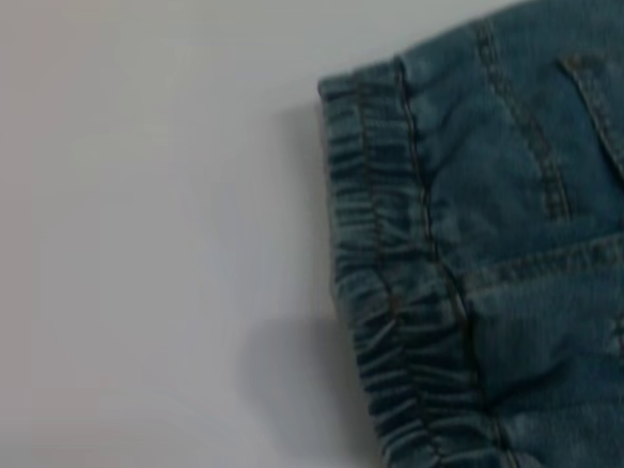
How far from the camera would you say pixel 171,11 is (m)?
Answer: 0.394
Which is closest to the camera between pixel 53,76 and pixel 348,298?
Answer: pixel 348,298
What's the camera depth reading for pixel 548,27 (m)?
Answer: 0.362
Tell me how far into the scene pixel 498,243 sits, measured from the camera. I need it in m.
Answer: 0.299
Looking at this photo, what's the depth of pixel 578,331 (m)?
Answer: 0.272
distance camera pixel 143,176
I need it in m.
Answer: 0.330
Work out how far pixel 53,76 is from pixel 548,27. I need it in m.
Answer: 0.276
